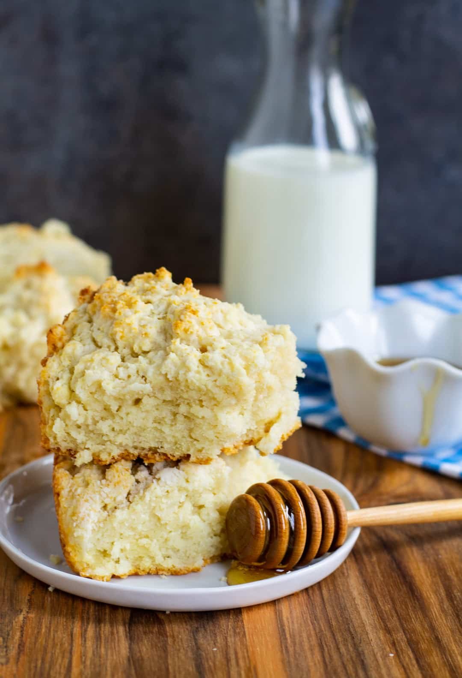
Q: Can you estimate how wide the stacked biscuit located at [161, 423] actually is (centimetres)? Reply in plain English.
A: I'd estimate 10.0 centimetres.
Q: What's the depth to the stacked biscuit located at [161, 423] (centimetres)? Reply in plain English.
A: Roughly 48.7 centimetres.
